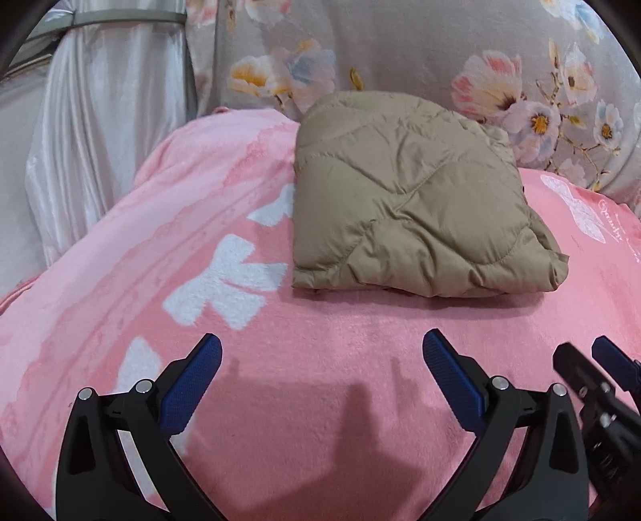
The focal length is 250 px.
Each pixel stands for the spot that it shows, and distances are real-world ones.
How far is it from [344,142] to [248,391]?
0.20m

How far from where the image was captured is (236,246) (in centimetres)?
24.4

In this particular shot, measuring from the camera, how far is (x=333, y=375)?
0.462 ft

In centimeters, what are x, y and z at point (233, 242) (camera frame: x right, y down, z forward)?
(-9.3, -1.9, 25.1)

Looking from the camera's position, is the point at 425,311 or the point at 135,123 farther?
the point at 135,123

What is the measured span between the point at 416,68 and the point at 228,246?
505mm

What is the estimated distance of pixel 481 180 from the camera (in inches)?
6.17

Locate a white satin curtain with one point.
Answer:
(100, 140)

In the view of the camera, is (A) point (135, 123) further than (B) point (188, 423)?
Yes

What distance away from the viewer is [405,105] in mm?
242

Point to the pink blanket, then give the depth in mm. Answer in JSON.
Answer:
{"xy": [321, 361], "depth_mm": 149}

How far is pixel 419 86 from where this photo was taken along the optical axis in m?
0.40

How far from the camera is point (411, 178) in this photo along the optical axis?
0.17 meters

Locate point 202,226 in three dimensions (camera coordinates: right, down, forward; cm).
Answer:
(-14.9, -4.2, 28.4)

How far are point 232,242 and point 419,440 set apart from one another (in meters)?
0.24

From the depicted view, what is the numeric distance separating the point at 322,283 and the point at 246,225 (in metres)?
0.15

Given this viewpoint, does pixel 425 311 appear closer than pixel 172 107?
Yes

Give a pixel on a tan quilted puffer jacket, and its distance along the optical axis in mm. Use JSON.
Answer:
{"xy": [413, 200], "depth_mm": 161}

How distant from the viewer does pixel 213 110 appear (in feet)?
1.73

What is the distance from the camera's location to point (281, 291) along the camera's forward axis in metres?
0.20
